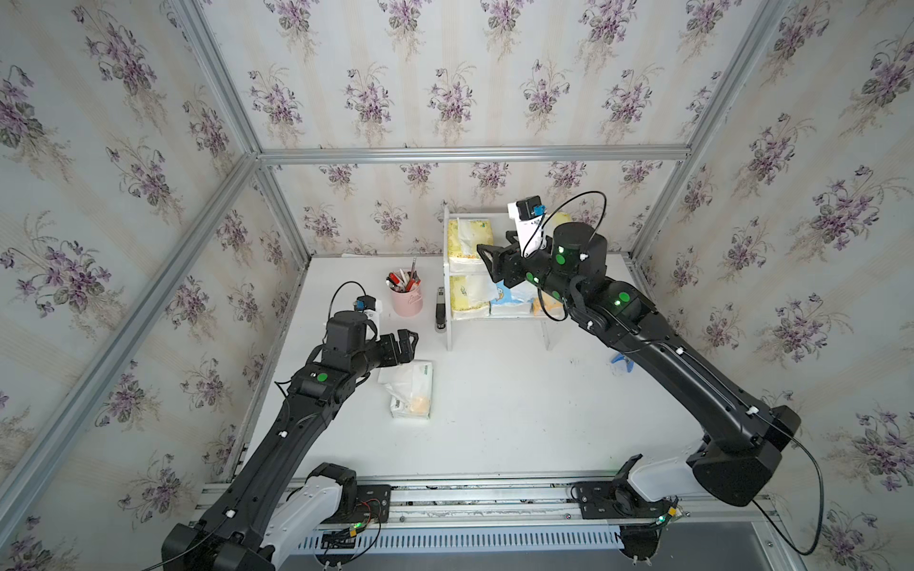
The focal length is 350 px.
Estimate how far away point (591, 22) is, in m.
0.769
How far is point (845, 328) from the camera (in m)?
0.618
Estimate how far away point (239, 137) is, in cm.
88.8
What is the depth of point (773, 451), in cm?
38.6
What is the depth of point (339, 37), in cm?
77.2
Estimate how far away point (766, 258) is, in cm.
77.5
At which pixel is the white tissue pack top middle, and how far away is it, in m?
(408, 384), 0.871 m
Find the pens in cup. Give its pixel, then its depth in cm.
(402, 282), 102.2 cm
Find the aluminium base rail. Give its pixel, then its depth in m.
(442, 515), 0.734 m
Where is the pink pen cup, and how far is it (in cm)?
(406, 304), 100.9 cm
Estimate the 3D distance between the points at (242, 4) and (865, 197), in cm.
122.7
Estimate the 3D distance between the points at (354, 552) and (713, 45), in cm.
134.2
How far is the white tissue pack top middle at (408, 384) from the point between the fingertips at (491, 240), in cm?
44.0
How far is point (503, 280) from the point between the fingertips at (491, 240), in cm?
10.3
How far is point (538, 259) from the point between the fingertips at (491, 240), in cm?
12.6
